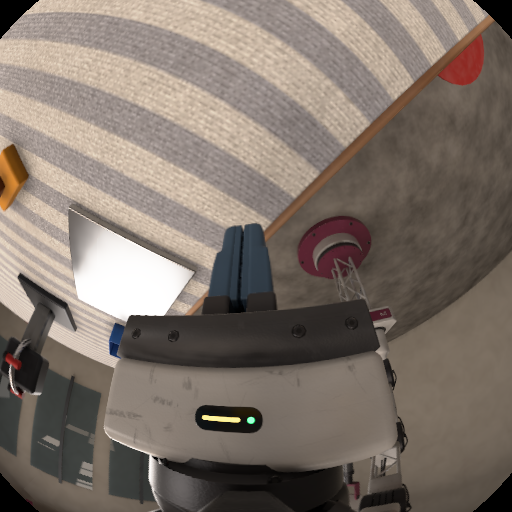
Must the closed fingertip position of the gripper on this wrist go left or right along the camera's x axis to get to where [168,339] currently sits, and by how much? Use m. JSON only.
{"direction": "left", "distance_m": 0.026}

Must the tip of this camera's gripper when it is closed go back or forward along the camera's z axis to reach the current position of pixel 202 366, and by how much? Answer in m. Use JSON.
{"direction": "back", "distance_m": 0.076}

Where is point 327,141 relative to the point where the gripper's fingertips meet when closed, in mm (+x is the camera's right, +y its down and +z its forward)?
(75, -106, 36)

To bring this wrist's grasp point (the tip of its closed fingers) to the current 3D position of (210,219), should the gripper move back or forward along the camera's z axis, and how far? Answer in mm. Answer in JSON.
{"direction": "forward", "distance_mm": 101}

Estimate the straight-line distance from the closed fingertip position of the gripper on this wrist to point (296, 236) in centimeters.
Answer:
122.1

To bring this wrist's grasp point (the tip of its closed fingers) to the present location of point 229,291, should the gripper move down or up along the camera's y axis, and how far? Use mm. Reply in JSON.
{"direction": "down", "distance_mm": 20}

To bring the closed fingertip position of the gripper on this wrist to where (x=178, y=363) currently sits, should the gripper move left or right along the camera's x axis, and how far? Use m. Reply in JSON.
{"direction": "left", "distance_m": 0.020}

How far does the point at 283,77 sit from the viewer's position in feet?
0.411

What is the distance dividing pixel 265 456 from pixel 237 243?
9.3cm

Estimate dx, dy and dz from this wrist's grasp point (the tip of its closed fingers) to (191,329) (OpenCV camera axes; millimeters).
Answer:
(-18, 31, -66)

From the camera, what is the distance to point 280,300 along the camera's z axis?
1.849 m

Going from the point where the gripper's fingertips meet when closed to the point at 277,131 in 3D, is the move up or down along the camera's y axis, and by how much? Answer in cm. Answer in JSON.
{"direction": "up", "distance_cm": 11.0}

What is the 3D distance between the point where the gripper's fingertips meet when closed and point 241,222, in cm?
11.2

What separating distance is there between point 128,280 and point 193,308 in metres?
0.145

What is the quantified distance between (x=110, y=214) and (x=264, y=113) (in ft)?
0.739

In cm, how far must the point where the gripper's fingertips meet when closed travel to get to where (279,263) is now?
137.7

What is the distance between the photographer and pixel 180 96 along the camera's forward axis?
0.438 ft

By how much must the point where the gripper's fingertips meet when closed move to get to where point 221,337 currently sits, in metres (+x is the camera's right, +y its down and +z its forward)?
(-0.006, 0.032, -0.069)

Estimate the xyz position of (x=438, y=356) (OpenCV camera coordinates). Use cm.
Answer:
(314.9, 173.4, 215.9)

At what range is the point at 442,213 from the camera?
1.123 metres
